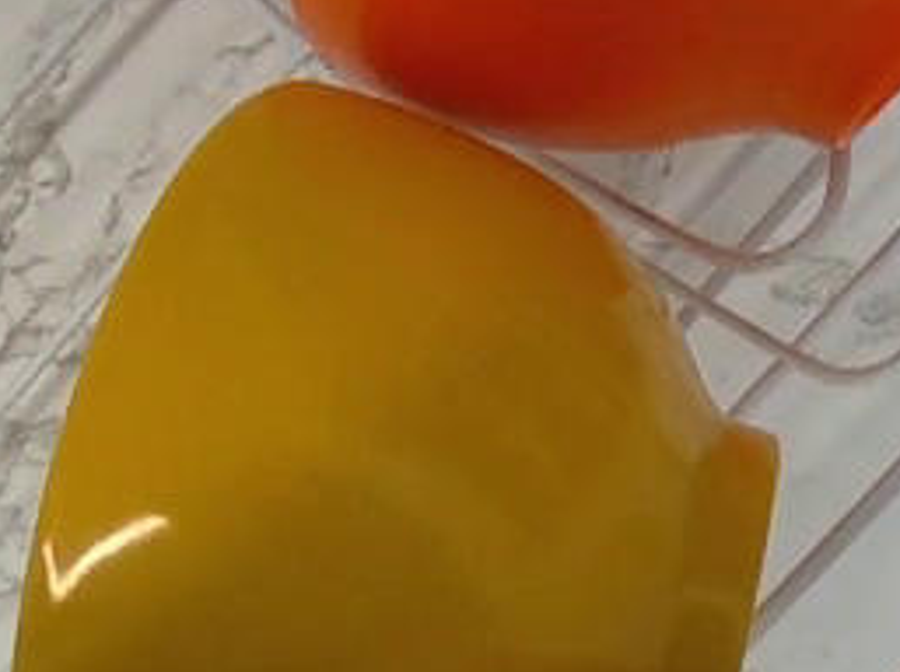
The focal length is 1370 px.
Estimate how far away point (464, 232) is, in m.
0.129
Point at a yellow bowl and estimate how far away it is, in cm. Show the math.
Location: (407, 516)
Endpoints: (43, 514), (739, 663)
Size in pixels = √((739 - 43)² + (663 - 514)²) = 712 px
Real size ≈ 6.5 cm
Depth = focal length × real size / size in pixels = 1370 × 6.5 / 712 = 12.5 cm
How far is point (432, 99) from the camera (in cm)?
15.9
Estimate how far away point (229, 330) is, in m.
0.117
